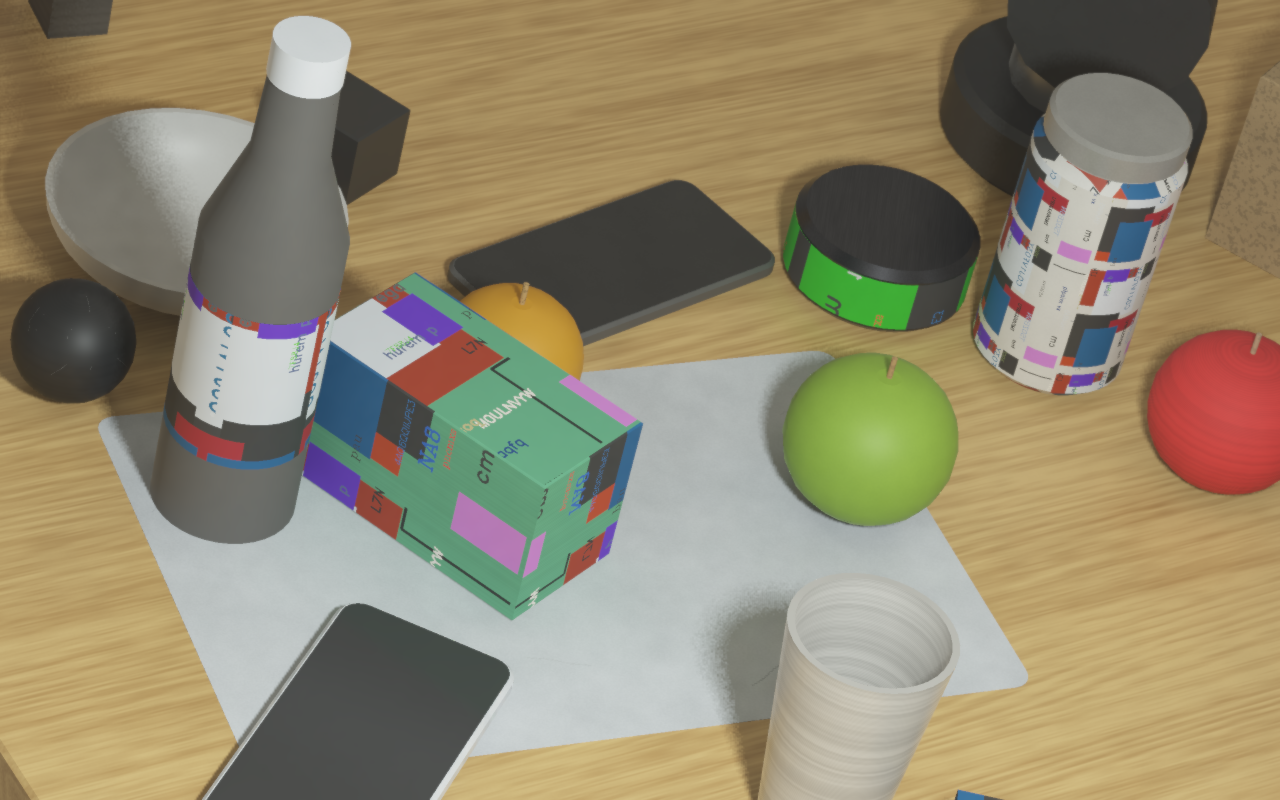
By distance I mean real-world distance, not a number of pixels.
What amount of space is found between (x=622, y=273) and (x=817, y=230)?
0.089m

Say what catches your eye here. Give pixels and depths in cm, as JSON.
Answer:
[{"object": "can", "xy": [881, 248], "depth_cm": 217.6}, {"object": "ball", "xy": [73, 340], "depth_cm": 200.1}]

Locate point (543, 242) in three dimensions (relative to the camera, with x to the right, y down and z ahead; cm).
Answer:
(-4.3, -7.0, 217.4)

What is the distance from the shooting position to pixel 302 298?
191.4cm

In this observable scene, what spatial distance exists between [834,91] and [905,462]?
33.7cm

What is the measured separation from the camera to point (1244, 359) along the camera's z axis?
6.928 feet

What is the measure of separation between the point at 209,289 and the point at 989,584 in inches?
14.50

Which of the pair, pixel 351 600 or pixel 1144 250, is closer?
pixel 351 600

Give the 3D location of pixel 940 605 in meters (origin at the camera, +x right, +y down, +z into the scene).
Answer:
(0.125, 0.086, 2.049)

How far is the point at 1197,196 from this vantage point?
2319 mm

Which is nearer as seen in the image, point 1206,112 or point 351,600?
point 351,600

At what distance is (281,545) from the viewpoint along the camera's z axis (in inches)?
78.52

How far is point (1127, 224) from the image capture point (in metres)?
2.111

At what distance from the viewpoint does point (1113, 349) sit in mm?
2163

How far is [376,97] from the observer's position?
7.158ft

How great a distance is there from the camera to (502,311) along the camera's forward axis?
204.9cm

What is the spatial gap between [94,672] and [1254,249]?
64.2 centimetres

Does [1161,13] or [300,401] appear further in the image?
[1161,13]
